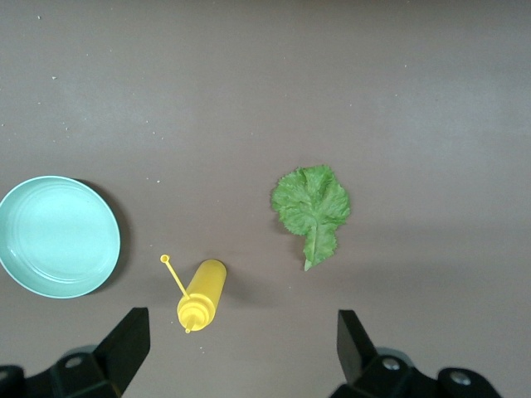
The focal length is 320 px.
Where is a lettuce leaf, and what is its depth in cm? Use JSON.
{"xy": [310, 202], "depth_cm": 51.1}
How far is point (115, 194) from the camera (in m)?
0.518
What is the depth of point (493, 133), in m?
0.508
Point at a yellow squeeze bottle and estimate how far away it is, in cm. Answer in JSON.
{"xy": [197, 304], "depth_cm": 38.7}
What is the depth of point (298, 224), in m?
0.512
